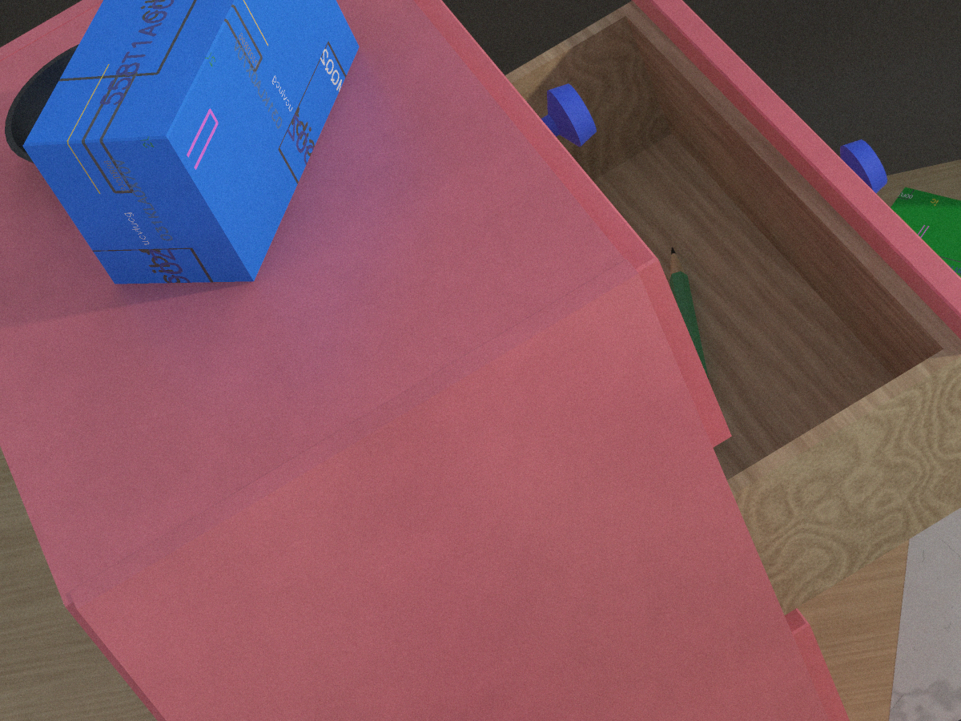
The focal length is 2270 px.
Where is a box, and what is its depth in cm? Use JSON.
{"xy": [190, 130], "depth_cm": 82.5}
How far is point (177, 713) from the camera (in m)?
0.833
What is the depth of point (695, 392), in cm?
86.5
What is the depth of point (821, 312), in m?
1.074
